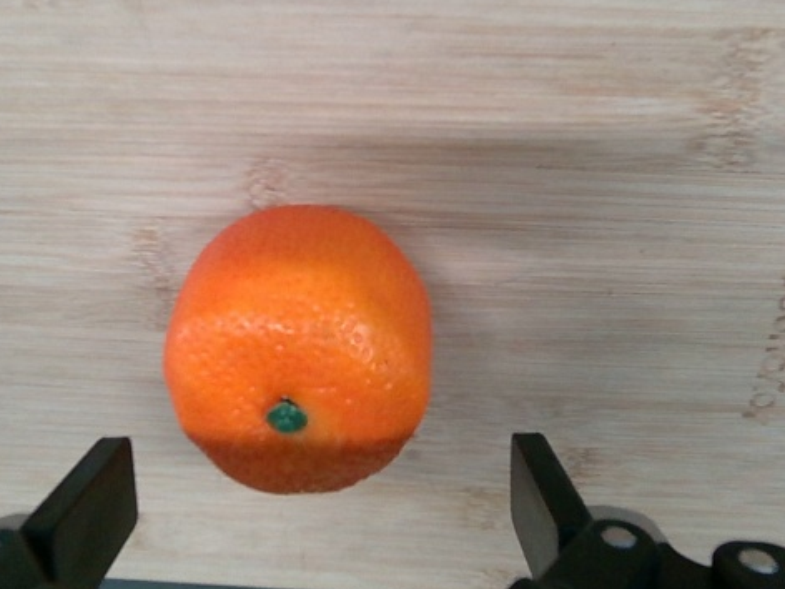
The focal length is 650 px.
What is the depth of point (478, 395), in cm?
20.3
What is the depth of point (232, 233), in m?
0.163
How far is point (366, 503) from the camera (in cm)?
22.2
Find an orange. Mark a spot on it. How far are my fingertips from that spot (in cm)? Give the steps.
Where the fingertips would meet: at (325, 477), depth ~ 16.4 cm
Orange: at (298, 348), depth ~ 13.8 cm
Ahead = object depth - fingertip depth = 13.8 - 16.4 = -2.6 cm
Right of the fingertips ~ -0.4 cm
Down from the fingertips ~ -3.8 cm
Distance = sqrt(ahead**2 + right**2 + down**2) = sqrt((-2.6)**2 + (-0.4)**2 + (-3.8)**2) = 4.6 cm
